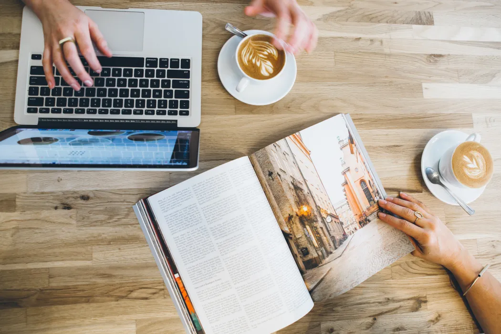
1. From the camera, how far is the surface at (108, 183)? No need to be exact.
Roughly 702 millimetres.
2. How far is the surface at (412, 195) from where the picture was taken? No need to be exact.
Roughly 746 millimetres.
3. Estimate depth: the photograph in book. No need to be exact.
Roughly 702 millimetres.
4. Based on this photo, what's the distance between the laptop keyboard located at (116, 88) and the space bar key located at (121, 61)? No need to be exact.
Roughly 47 millimetres.
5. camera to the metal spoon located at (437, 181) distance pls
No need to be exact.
Roughly 731 millimetres.
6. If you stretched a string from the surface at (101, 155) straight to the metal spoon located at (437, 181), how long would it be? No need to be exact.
Roughly 572 millimetres.
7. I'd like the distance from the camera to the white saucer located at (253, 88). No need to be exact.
Roughly 710 millimetres.
